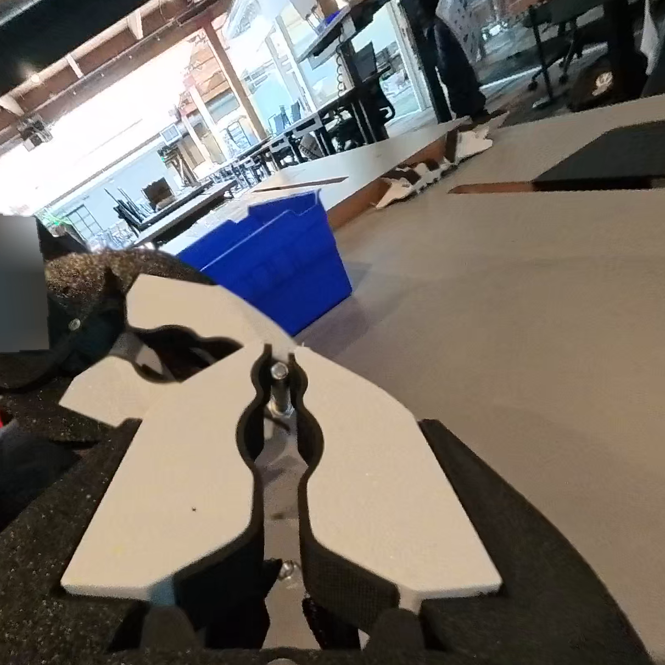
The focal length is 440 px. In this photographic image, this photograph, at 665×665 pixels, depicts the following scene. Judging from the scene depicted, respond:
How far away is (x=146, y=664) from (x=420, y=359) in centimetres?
27.1

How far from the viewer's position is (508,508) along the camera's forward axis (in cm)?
7.5

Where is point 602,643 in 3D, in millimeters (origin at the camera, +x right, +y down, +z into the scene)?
(34, 40, 56)

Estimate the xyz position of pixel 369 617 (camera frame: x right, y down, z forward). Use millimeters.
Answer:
(6, 45, 65)

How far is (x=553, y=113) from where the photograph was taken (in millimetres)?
3373

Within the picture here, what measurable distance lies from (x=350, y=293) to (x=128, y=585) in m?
0.409

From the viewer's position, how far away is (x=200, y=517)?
0.067 metres

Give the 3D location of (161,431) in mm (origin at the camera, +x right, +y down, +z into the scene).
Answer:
(-36, 21, 86)

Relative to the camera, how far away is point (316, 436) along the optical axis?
0.092 metres

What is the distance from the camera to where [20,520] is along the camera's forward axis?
6.4 cm

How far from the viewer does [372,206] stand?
2.341 feet

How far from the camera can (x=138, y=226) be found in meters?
3.820

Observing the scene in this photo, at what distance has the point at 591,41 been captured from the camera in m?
4.044

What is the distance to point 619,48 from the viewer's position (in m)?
2.105

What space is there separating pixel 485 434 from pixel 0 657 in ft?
0.692
